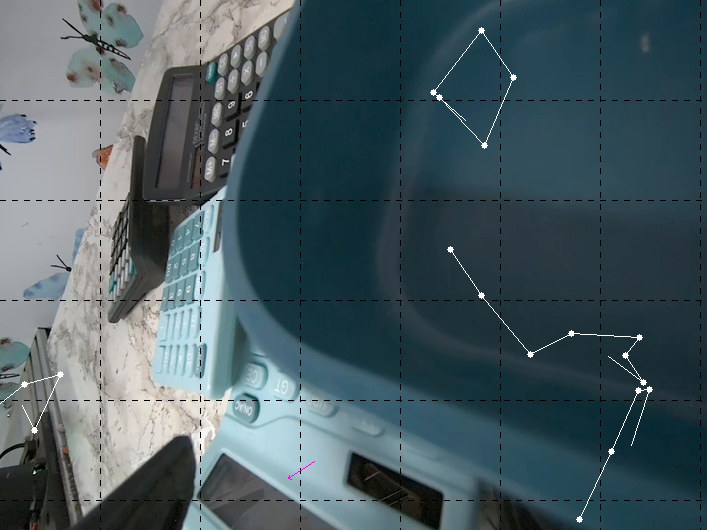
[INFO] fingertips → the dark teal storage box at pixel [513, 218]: 9.6 cm
